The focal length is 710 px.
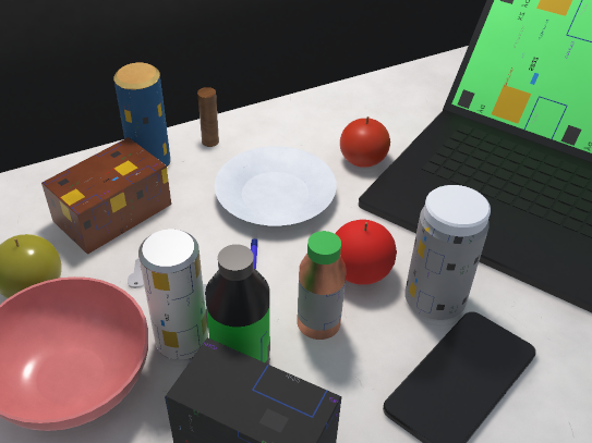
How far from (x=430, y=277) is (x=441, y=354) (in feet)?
0.245

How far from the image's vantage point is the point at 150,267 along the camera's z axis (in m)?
0.597

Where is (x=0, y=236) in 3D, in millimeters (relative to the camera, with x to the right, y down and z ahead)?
(-343, 17, 802)

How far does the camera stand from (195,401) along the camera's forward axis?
56.4cm

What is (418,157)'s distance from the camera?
90.2 centimetres

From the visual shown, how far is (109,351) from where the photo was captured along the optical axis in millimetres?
685

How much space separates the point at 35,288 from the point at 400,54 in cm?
90.9

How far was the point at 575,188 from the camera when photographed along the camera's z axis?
86.3cm

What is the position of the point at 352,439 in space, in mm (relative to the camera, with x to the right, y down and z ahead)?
(50, 192, 633)

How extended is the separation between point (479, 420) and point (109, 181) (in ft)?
1.481

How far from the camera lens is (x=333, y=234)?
2.146 ft

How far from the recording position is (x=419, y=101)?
1010 mm

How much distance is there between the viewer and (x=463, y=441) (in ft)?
2.056

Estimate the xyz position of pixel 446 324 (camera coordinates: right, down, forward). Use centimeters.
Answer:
(14.9, 10.4, 72.8)

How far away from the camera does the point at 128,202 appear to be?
2.593 ft

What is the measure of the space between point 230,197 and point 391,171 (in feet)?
0.655
